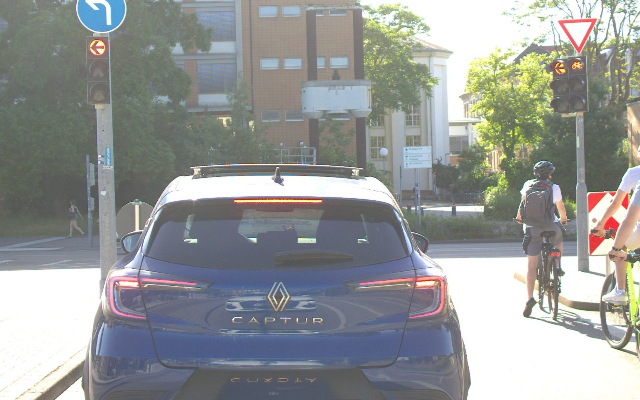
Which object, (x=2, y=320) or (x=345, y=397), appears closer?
(x=345, y=397)

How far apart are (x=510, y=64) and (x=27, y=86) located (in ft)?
117

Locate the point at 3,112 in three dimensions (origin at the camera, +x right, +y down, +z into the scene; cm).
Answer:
(-1381, -366, 5016)

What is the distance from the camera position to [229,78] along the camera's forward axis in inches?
3134

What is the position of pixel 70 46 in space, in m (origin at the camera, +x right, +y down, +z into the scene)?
(-10.93, -6.57, 50.54)

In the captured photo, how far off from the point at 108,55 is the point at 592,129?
82.0 feet

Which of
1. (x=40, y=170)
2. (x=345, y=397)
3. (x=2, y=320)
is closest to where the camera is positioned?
(x=345, y=397)

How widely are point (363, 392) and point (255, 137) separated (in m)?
36.4

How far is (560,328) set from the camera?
11884mm

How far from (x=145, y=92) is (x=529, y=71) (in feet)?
113

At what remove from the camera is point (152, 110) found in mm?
53485

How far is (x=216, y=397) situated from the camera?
4856 millimetres

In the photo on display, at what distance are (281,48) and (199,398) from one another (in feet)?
248

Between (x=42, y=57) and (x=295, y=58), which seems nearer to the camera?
(x=42, y=57)

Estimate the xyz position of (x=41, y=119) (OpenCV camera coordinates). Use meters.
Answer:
(-12.38, -3.38, 51.11)

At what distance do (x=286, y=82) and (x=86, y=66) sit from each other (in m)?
21.9

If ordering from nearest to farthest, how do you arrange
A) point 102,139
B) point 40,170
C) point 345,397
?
1. point 345,397
2. point 40,170
3. point 102,139

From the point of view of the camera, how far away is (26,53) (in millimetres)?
51164

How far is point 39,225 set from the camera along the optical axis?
5251 centimetres

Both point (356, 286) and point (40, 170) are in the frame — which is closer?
point (356, 286)

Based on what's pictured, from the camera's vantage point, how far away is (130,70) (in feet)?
177

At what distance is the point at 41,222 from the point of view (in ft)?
177

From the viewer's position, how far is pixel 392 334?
4.94m
